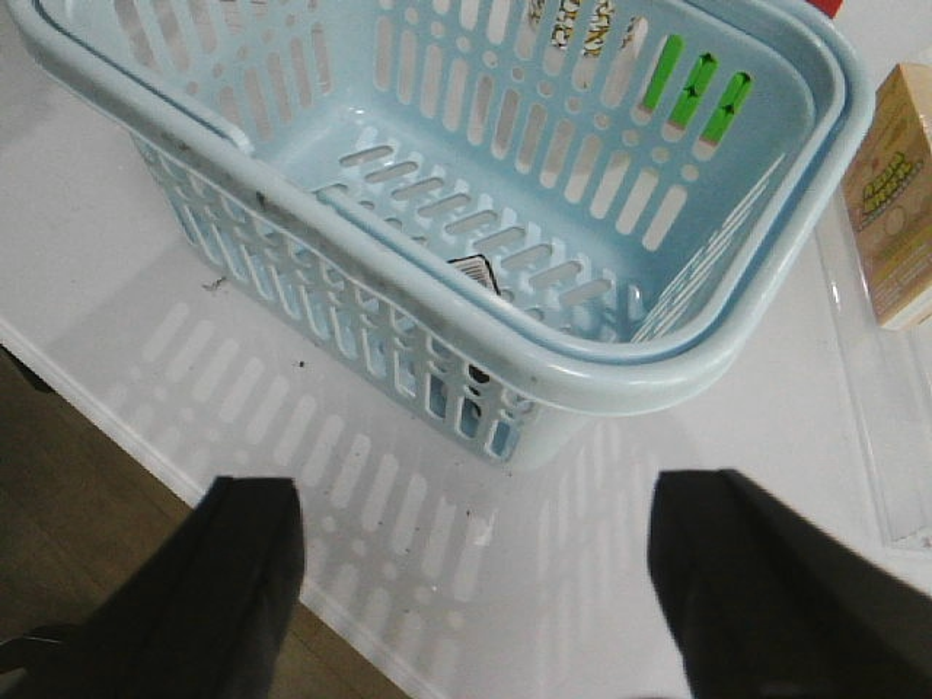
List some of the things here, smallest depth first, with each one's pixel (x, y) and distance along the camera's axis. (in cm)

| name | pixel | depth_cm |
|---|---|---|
| green object | [739, 88] | 34.8 |
| green object | [705, 67] | 35.3 |
| green object | [670, 54] | 36.2 |
| clear plastic container | [889, 373] | 45.2 |
| brown cardboard box | [887, 187] | 46.5 |
| light blue plastic basket | [510, 223] | 46.8 |

